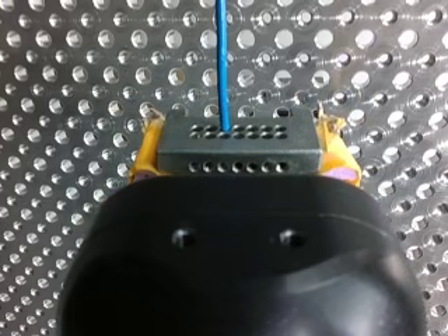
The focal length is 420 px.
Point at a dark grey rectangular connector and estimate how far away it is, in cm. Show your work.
Location: (269, 144)
Opposite edges: (160, 142), (318, 142)
Size in pixels = 318 - 160 = 158 px
True size: about 4.2 cm
Distance from the camera = focal length * true size / size in pixels = 420 * 4.2 / 158 = 11.2 cm
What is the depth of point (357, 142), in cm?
23.1
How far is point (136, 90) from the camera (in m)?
0.247
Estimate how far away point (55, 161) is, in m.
0.280
